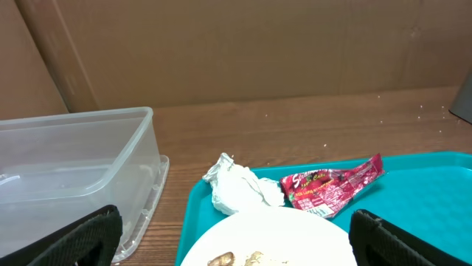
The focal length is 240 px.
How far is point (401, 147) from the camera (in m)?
0.39
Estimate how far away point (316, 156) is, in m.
0.39
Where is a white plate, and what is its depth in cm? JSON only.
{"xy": [287, 233], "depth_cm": 25.5}
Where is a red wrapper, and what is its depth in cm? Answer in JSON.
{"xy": [320, 191], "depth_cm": 30.7}
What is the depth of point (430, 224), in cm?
26.2
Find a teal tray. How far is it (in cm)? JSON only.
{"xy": [418, 196], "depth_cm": 29.7}
